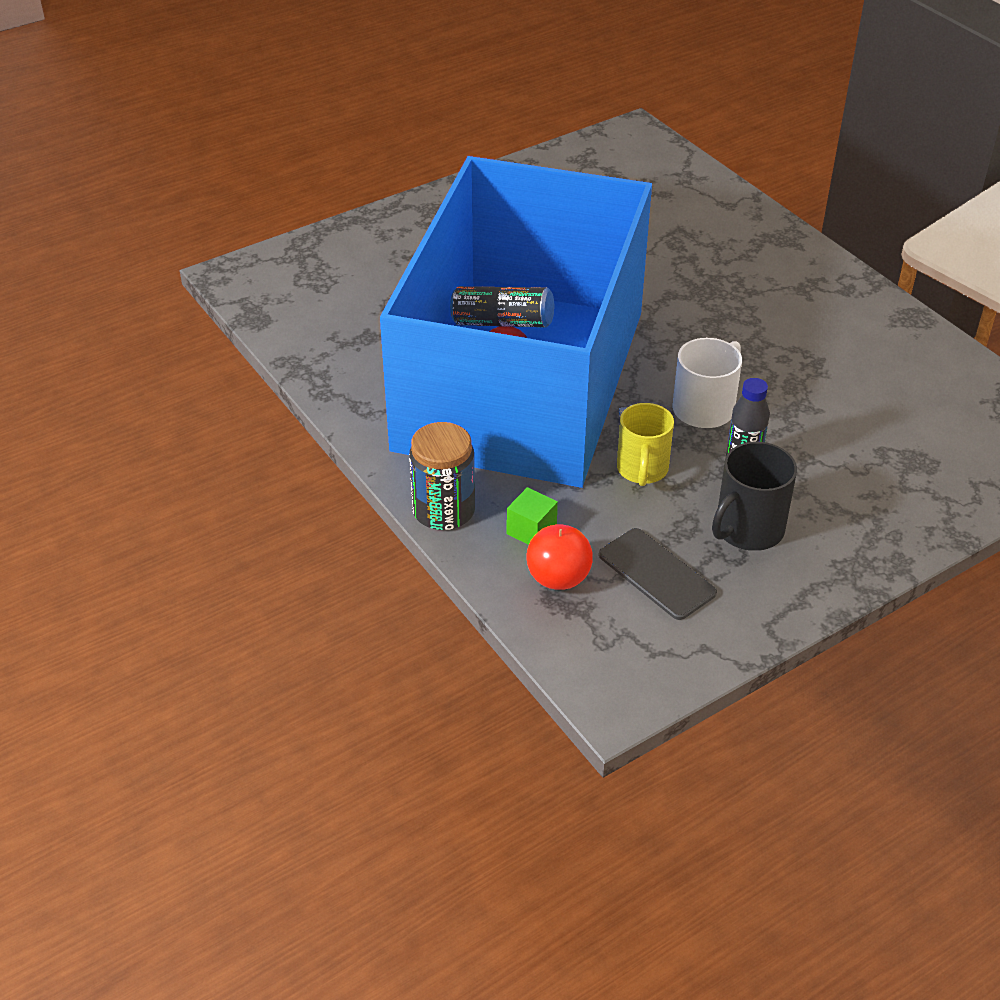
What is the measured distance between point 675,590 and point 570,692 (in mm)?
195

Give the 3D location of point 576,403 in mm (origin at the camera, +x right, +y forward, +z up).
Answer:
(93, 1774, 117)

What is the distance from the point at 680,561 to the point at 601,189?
55.6 cm

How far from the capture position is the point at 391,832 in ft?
7.703

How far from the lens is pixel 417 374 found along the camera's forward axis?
71.30 inches

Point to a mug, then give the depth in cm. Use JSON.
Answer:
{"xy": [752, 507], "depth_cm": 173.9}

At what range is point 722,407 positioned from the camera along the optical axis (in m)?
1.931

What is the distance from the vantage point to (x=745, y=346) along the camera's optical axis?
2.076m

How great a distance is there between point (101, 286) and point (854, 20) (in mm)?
2396

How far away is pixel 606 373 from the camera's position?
1888 mm

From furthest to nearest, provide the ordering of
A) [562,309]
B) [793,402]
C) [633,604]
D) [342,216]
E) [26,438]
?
[26,438], [342,216], [562,309], [793,402], [633,604]

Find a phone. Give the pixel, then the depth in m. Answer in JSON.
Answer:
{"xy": [657, 573], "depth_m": 1.751}

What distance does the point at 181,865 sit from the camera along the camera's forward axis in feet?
7.560

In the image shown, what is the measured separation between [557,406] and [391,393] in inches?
8.54

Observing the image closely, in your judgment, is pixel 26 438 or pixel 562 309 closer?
pixel 562 309

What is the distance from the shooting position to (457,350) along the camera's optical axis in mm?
1767

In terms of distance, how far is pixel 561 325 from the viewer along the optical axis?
2105 mm

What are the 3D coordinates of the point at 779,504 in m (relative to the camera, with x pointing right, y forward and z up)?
(0.333, 1.741, -0.005)

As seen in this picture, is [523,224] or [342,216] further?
[342,216]
